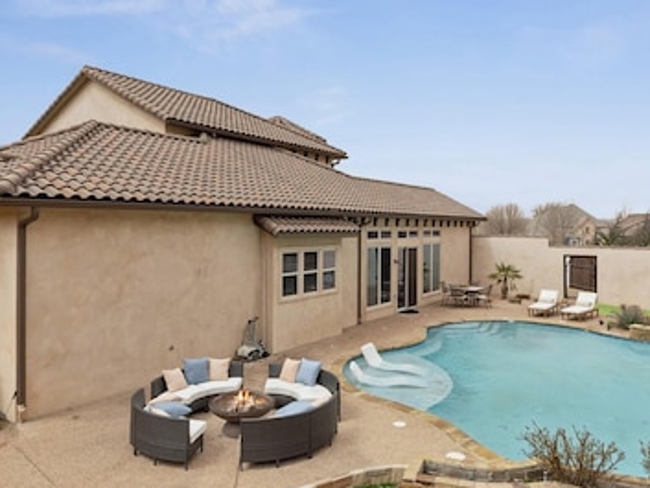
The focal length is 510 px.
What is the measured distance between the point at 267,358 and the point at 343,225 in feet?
18.8

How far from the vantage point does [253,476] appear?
27.4 ft

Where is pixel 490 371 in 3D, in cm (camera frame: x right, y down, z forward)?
(538, 405, 1635)

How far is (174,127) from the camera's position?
19963 mm

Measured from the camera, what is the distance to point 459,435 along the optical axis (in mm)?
9885

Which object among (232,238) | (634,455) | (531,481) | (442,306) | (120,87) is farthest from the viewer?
(442,306)

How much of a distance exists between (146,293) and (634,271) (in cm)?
2382

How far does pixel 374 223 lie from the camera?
21.9 m

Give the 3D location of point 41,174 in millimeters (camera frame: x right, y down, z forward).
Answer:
(-6013, -1527, 11027)

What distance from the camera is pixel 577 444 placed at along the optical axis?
10.4 metres

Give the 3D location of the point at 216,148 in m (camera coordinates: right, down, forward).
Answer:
(-4.02, -3.63, 18.99)

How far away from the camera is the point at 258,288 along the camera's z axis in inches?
615

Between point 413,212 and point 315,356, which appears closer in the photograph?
point 315,356

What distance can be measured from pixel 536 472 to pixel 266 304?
933cm

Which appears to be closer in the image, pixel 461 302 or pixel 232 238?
pixel 232 238

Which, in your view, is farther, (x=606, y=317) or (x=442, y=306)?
(x=442, y=306)

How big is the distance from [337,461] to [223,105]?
21956 millimetres

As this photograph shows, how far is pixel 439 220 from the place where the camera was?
2717 cm

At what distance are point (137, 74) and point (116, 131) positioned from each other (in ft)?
32.8

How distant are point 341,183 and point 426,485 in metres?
17.6

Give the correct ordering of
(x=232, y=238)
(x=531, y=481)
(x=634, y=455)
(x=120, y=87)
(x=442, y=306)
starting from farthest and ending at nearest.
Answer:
(x=442, y=306) → (x=120, y=87) → (x=232, y=238) → (x=634, y=455) → (x=531, y=481)

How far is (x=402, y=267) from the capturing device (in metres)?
24.3

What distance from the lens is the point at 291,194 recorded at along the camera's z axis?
17688 millimetres
